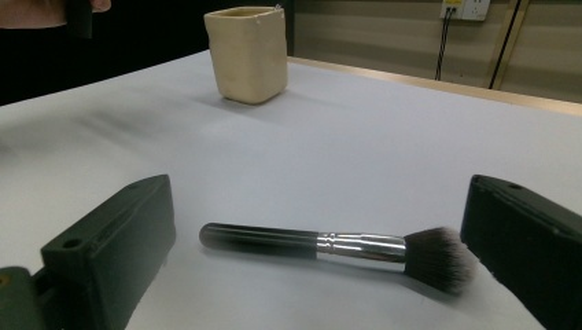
- What gripper opening do I need for the black brush handle seen at (255, 239)? (in centimeters)
- Approx. 1.5 cm
- What's the physical length of the black brush handle seen at (255, 239)? (in centimeters)
- Approx. 7.7 cm
- Depth to the black brush handle seen at (255, 239), please. (in centimeters)
- Approx. 18.8 cm
